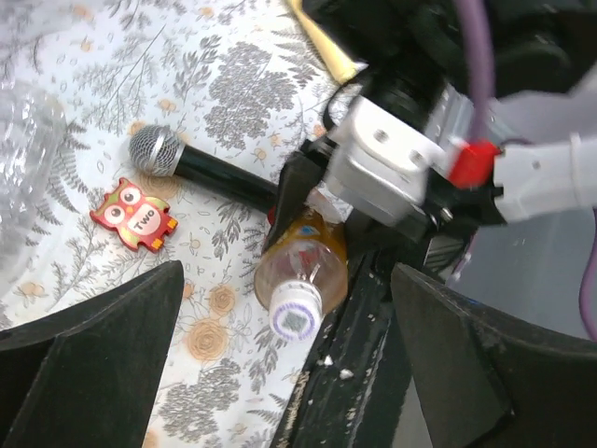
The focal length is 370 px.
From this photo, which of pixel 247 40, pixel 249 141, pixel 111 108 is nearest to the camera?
pixel 111 108

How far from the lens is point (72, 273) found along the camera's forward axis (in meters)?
0.332

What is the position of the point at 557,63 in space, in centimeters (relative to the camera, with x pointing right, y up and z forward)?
(13.8, 8.5, 18.8)

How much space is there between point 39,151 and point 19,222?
6.5 cm

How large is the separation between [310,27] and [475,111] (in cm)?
41.2

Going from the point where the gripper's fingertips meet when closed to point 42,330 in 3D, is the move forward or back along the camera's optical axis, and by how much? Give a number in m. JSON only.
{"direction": "back", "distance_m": 0.071}

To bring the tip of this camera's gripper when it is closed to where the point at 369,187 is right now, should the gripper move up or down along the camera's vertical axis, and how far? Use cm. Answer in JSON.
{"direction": "up", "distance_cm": 3.6}

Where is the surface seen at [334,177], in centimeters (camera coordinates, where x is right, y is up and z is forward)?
(2.0, 2.3, 17.2)

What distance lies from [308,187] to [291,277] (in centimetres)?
5.8

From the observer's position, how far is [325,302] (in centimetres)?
24.2

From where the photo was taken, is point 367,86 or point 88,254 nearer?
point 367,86

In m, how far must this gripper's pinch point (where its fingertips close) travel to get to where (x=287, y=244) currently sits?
0.099

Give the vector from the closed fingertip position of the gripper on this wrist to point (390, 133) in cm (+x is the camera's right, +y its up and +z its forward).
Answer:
(4.8, 6.3, 2.3)

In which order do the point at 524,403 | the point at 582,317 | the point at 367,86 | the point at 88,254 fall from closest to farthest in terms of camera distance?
the point at 524,403, the point at 367,86, the point at 88,254, the point at 582,317

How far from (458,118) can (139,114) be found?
1.611 ft

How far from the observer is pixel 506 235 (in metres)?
0.584

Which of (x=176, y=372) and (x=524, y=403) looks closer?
(x=524, y=403)

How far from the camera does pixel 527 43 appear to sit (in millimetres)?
187

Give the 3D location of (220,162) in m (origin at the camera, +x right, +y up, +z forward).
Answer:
(-0.072, 0.066, 0.375)

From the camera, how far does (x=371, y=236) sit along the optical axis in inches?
10.14

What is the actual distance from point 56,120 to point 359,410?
0.428m

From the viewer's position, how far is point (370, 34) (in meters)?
0.218

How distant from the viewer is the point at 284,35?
494 millimetres

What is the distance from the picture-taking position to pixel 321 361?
41.5 cm

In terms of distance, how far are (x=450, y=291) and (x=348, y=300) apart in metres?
0.348

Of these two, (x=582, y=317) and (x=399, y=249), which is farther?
(x=582, y=317)

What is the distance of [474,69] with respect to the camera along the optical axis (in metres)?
0.148
